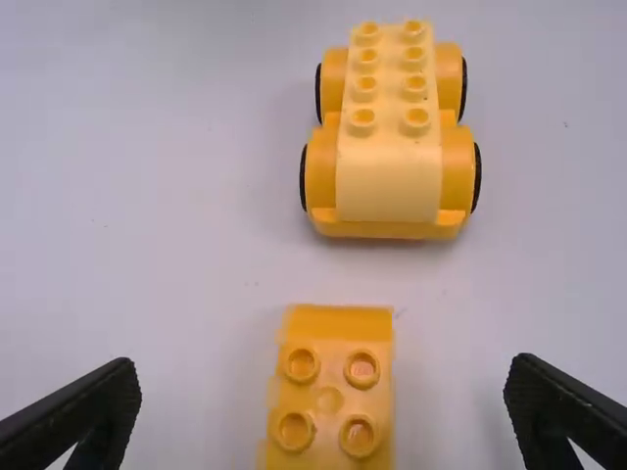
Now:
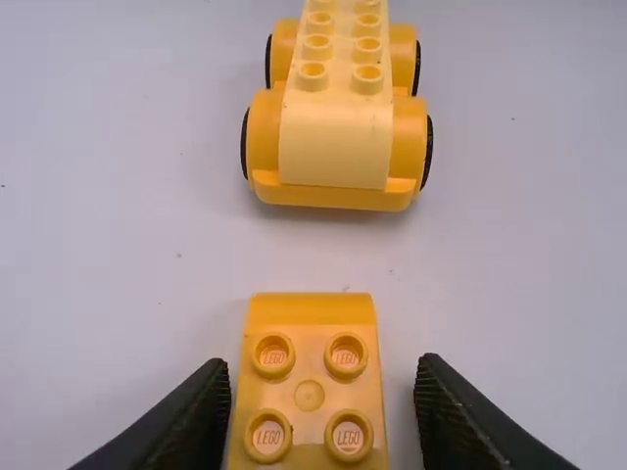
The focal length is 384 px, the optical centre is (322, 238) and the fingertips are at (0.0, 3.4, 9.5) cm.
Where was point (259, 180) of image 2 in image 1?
[318, 217]
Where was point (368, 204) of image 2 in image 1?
[420, 234]
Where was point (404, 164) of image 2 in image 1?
[453, 197]
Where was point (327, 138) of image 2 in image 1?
[380, 181]
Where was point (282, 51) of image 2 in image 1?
[332, 83]
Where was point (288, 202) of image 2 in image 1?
[344, 234]
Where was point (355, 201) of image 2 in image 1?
[407, 232]
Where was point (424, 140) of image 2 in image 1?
[472, 173]
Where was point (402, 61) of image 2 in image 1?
[448, 80]
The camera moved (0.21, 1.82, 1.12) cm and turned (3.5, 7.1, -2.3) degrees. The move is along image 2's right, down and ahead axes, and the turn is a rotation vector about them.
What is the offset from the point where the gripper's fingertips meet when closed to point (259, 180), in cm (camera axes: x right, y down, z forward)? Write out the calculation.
In image 1: (318, 217)
Lens distortion: small
With the camera's turn undone = (318, 217) rotated by (-3.5, -7.1, 2.3) degrees = (271, 239)
Disparity in y = 239 - 180 = 59 px
Pixels from centre = 239 - 238 = 1 px
Depth = (focal length * move down - pixels from centre * move ahead) / disparity = (384 * 1.82 - 1 * 1.12) / 59 = (698.88 - 1.12) / 59 = 697.76 / 59 = 11.8 cm
Right of the camera = (x - centre x) * depth / focal length = (259 - 322) * 11.8 / 384 = -1.9 cm
Down from the camera = (y - centre y) * depth / focal length = (180 - 238) * 11.8 / 384 = -1.8 cm
From the fingertips = (right, down, depth) - fingertips = (-1.9, -1.8, 11.8) - (0.0, 3.4, 9.5) = (-1.9, -5.2, 2.3) cm
Between the fingers? no
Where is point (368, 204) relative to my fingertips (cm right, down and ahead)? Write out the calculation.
In image 1: (420, 234)
Lens distortion: small
With the camera's turn undone = (420, 234) rotated by (-3.5, -7.1, 2.3) degrees = (370, 260)
Disparity in y = 260 - 204 = 56 px
Pixels from centre = 260 - 238 = 22 px
Depth = (focal length * move down - pixels from centre * move ahead) / disparity = (384 * 1.82 - 22 * 1.12) / 56 = (698.88 - 24.64) / 56 = 674.24 / 56 = 12.0 cm
Right of the camera = (x - centre x) * depth / focal length = (368 - 322) * 12.0 / 384 = 1.4 cm
Down from the camera = (y - centre y) * depth / focal length = (204 - 238) * 12.0 / 384 = -1.1 cm
From the fingertips = (right, down, depth) - fingertips = (1.4, -1.1, 12.0) - (0.0, 3.4, 9.5) = (1.4, -4.5, 2.5) cm
Between the fingers? no
